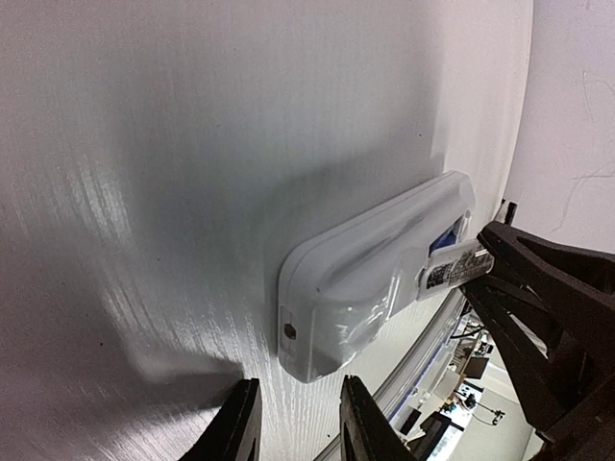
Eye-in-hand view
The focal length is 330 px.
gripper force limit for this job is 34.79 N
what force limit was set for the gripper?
34.79 N
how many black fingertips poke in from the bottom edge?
two
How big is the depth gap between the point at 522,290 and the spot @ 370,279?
Depth difference is 35mm.
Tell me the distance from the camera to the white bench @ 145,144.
Depth: 47mm.
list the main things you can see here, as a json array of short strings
["white tabletop", "white rounded plastic object", "small pale piece with a label", "black gripper fingers", "dark gripper on the right", "clutter in the background"]
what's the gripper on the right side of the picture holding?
a small pale piece with a label
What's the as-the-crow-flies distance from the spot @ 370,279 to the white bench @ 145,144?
About 66mm.
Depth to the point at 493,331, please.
Around 117mm.
